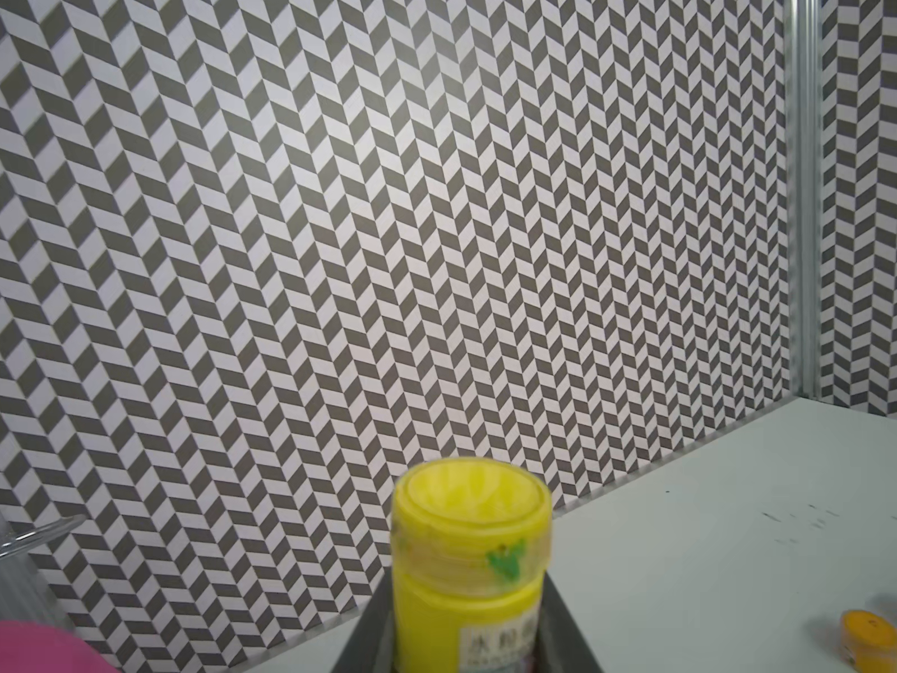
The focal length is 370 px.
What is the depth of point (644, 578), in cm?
44.7
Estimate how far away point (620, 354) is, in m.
0.587
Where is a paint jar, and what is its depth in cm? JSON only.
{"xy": [870, 636], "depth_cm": 30.2}
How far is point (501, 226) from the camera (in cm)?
49.2
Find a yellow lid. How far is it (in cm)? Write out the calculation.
Location: (497, 515)
Opposite edges: (392, 525), (550, 527)
Span in pixels = sqrt((550 - 392)**2 + (527 - 525)**2) = 158 px
Real span ~ 3.2 cm
Depth = focal length * real span / span in pixels = 370 * 3.2 / 158 = 7.5 cm
